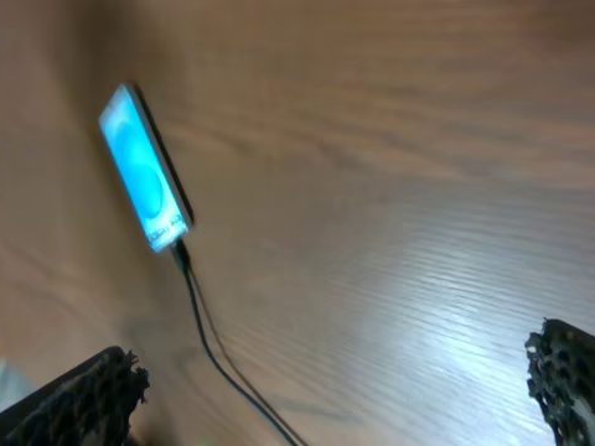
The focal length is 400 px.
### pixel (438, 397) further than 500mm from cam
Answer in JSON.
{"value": false}

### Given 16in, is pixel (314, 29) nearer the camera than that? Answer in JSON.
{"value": true}

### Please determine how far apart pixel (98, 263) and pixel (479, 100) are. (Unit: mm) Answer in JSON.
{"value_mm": 447}

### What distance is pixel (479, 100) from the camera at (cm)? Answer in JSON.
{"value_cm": 20}

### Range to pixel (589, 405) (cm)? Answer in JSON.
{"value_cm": 7}

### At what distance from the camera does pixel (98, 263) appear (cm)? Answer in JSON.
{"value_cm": 48}

